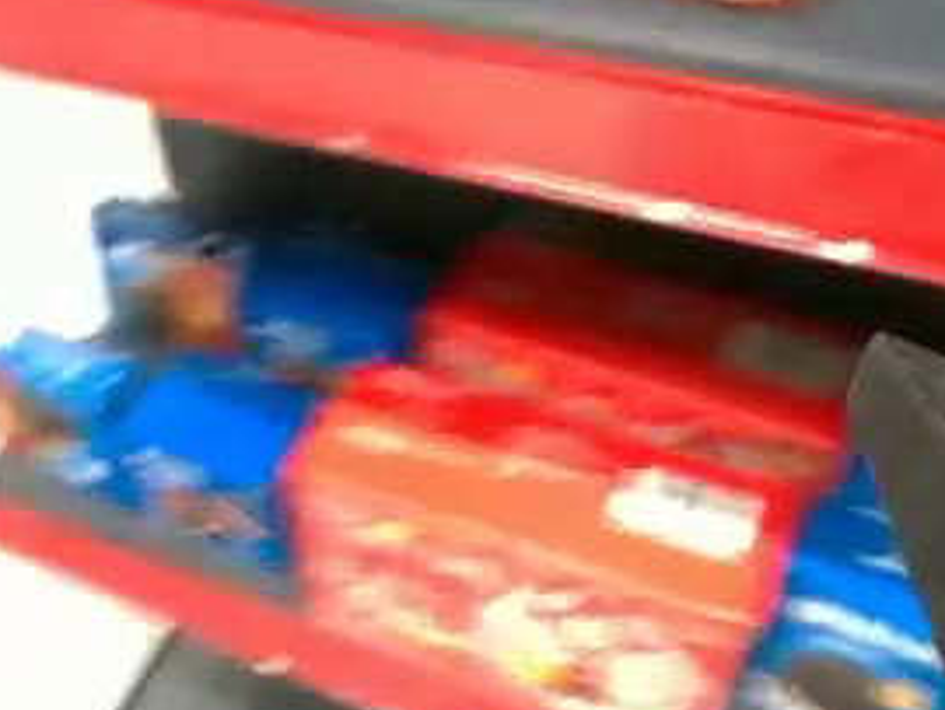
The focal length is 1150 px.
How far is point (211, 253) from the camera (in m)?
0.788
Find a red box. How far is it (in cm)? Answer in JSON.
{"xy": [530, 547], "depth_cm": 54.5}
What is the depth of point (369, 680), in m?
0.706
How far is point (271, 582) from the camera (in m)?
0.732
